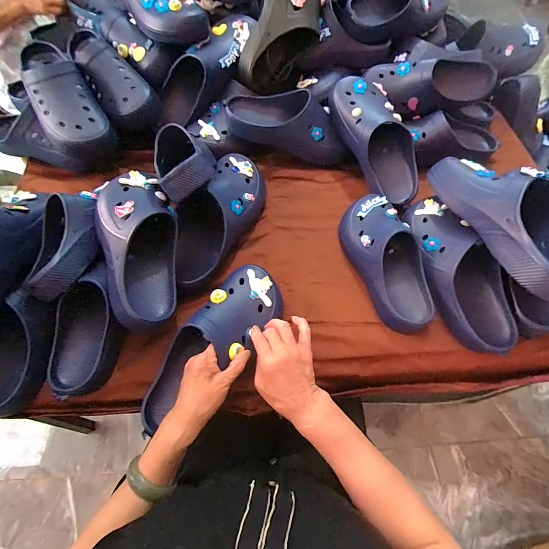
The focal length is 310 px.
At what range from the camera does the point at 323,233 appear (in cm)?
61.9

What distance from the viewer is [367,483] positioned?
1.194ft

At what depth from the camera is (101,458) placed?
99.7cm

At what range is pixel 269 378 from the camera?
0.390 meters

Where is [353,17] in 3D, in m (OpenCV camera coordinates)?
(0.168, -0.544, 0.660)

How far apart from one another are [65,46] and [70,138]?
0.319 m

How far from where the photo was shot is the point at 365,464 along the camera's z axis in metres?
0.372

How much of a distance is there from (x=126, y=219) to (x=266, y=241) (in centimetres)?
24.3

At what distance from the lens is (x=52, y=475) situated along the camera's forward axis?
3.017 feet

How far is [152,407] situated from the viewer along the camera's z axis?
433 mm

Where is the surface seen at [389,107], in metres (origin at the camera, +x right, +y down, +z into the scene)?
(0.228, -0.331, 0.619)

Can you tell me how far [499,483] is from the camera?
941mm

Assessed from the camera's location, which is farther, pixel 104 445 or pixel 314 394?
pixel 104 445

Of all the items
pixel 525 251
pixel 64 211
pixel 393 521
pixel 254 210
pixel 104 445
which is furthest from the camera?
pixel 104 445

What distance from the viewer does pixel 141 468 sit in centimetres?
37.6

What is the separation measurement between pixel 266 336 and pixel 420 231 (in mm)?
346

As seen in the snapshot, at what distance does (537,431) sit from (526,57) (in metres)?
1.098

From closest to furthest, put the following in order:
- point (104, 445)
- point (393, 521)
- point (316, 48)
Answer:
point (393, 521) < point (316, 48) < point (104, 445)

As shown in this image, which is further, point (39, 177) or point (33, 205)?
point (39, 177)

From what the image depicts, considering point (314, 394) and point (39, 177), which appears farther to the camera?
point (39, 177)

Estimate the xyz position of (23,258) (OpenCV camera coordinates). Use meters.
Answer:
(-0.388, -0.025, 0.483)

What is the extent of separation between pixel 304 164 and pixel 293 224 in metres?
0.165

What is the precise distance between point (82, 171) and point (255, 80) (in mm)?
441
